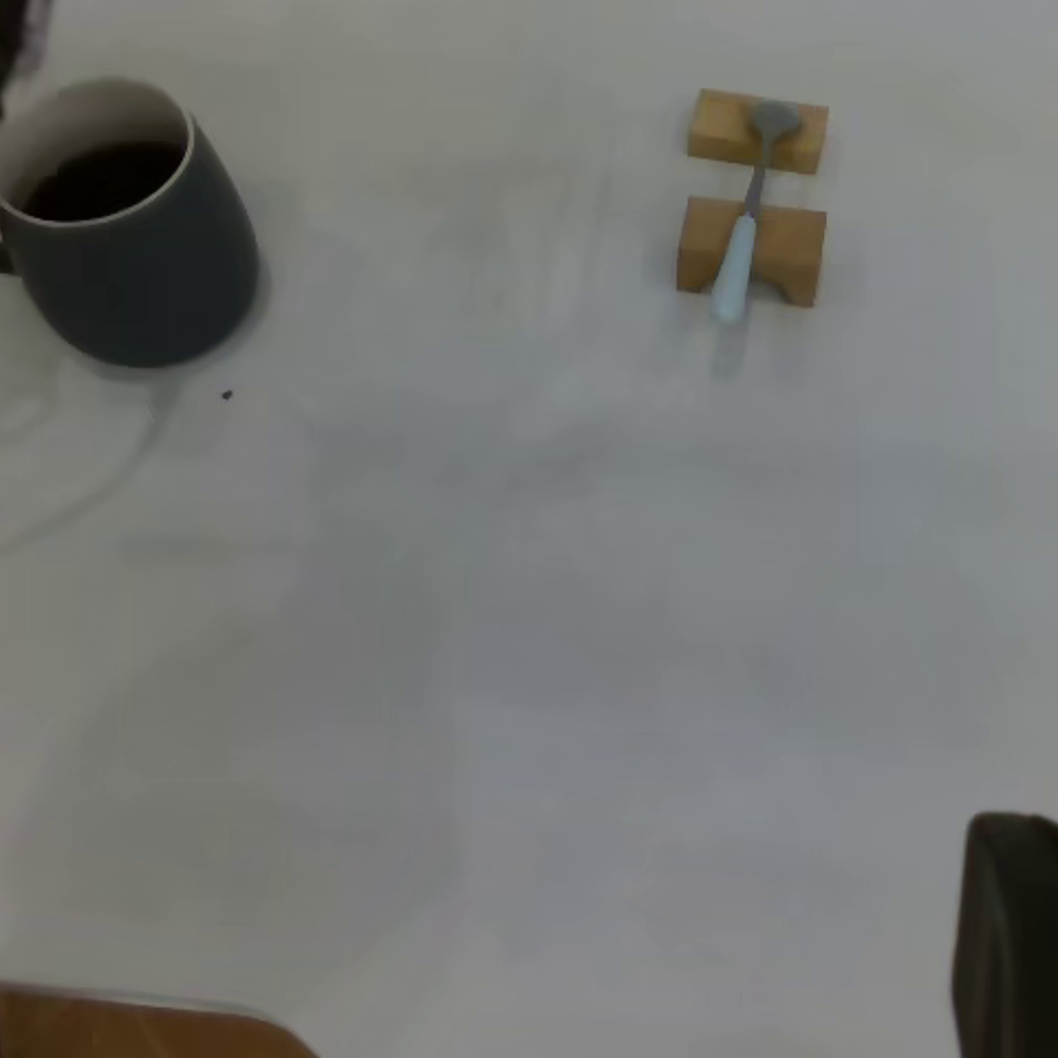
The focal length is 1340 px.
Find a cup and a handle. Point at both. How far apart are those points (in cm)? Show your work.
Cup: at (144, 285), depth ≈ 52.5 cm
Handle: at (732, 287), depth ≈ 55.4 cm
Difference across the image ≈ 23.2 cm
Depth difference = 55.4 − 52.5 = 2.9 cm
Distance = √(difference across the image² + depth difference²) = √(23.2² + 2.9²) = 23.4 cm
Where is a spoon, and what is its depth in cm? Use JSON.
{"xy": [770, 120], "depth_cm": 61.4}
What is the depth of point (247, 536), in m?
0.53
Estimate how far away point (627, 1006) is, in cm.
44.4
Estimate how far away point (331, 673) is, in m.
0.50
